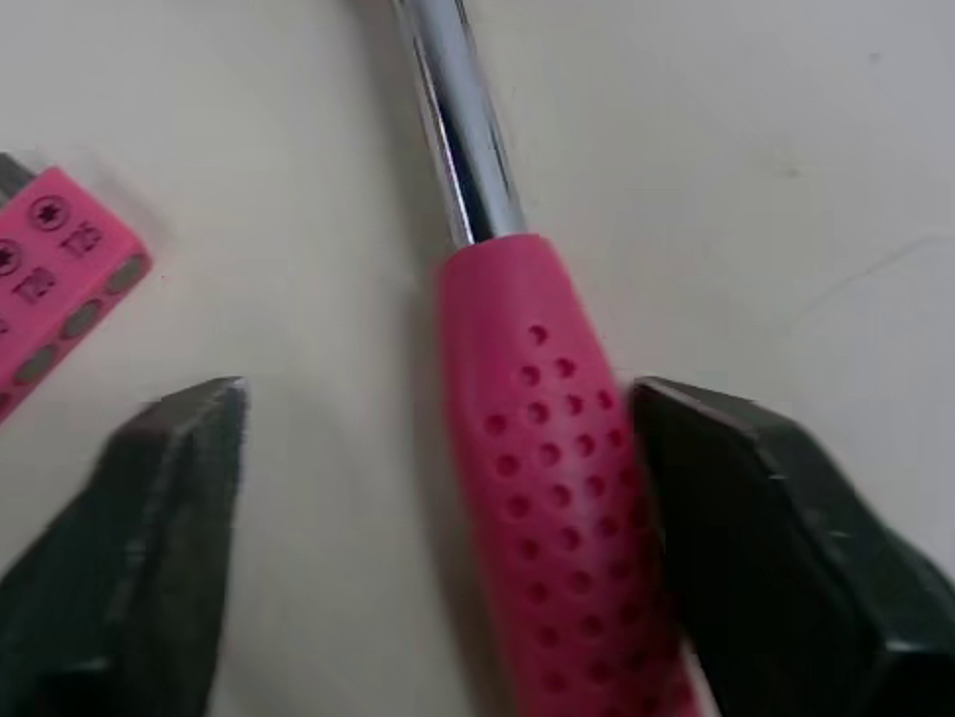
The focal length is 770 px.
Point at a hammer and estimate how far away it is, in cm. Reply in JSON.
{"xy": [568, 552], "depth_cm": 8.6}
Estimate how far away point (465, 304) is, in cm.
9.3
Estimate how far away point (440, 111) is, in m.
0.10
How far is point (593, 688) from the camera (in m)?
0.08
